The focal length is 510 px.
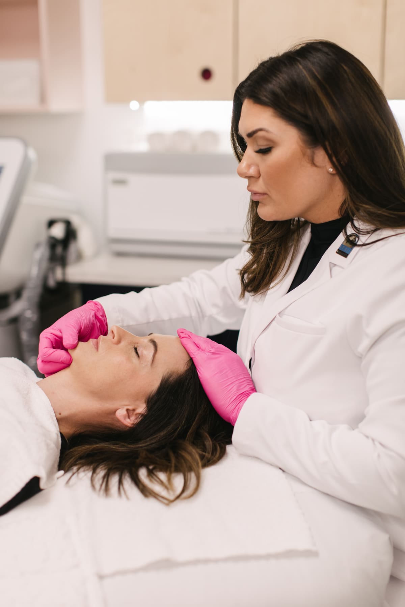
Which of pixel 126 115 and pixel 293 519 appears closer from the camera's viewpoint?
pixel 293 519

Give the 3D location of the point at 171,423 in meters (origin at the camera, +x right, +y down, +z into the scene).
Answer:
(-0.07, 0.27, 1.14)

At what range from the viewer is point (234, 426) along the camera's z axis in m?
1.05

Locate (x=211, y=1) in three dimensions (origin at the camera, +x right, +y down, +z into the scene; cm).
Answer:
(3, -116, 197)

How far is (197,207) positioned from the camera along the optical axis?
2.15 metres

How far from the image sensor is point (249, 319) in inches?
49.6

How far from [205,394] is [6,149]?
1367mm

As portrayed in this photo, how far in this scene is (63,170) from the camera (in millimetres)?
2688

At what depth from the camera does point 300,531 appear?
2.85 feet

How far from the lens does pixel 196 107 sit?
2438 millimetres

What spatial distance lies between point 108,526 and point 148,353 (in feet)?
1.38

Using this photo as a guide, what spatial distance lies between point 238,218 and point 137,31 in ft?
2.77

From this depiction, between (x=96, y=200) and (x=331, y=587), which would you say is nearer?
(x=331, y=587)

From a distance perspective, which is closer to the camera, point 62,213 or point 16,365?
point 16,365

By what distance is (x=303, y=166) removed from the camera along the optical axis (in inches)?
40.2

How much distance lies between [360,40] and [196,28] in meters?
0.63

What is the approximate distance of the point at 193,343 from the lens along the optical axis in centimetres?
124

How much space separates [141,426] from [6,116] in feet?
7.19

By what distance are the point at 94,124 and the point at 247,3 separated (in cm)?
99

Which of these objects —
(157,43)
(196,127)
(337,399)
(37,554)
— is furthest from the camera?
(196,127)

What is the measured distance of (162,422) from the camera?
1.14 m

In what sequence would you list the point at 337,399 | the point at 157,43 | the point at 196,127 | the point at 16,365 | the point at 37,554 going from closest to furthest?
the point at 37,554 < the point at 337,399 < the point at 16,365 < the point at 157,43 < the point at 196,127

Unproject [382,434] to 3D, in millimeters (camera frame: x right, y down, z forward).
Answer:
(299, 217, 849)
